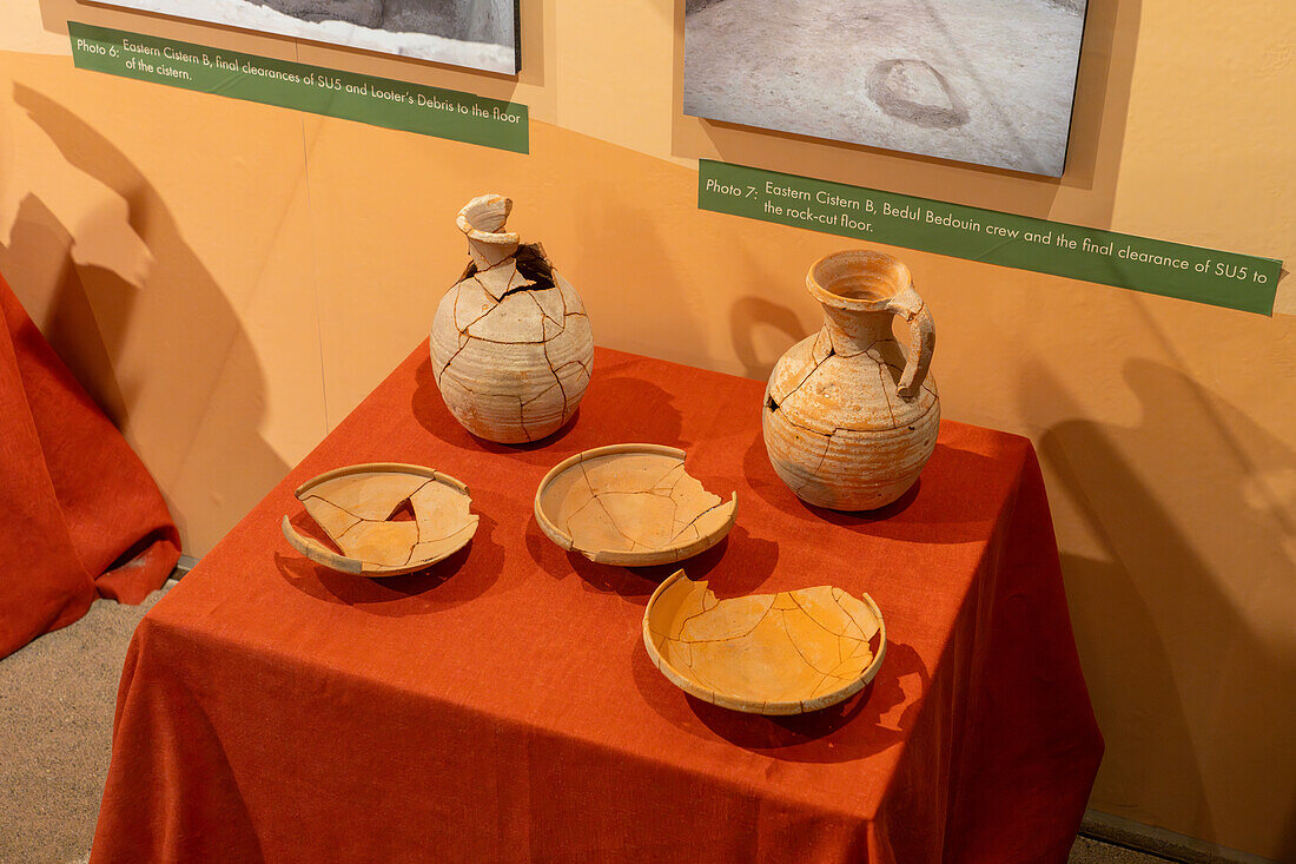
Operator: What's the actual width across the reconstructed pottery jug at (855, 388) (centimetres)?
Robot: The real-world width of the reconstructed pottery jug at (855, 388) is close to 13.5 centimetres.
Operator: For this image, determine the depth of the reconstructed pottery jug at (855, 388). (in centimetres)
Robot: In camera coordinates, the reconstructed pottery jug at (855, 388) has a depth of 153.9 centimetres.
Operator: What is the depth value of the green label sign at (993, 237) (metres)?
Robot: Seen from the camera, the green label sign at (993, 237) lies at a depth of 1.701 metres.
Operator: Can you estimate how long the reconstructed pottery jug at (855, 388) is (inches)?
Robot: Tip to tip, the reconstructed pottery jug at (855, 388) measures about 8.0 inches.
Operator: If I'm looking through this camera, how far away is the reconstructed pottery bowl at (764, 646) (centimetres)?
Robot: The estimated depth of the reconstructed pottery bowl at (764, 646) from the camera is 149.4 centimetres.
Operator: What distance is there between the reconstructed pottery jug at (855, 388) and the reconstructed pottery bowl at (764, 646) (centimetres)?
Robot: Between the reconstructed pottery jug at (855, 388) and the reconstructed pottery bowl at (764, 646), the distance is 21.6 centimetres.
